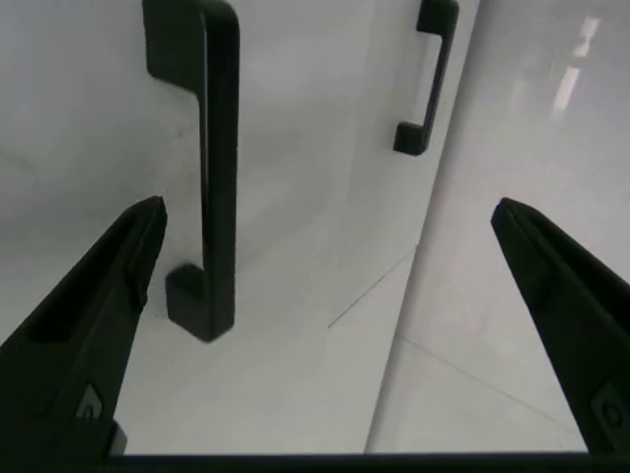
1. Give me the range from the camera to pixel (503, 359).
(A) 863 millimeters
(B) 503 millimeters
(B)
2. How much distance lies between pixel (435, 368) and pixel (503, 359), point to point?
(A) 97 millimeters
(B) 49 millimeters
(A)
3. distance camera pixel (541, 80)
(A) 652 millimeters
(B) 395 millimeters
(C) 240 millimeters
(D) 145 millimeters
(B)
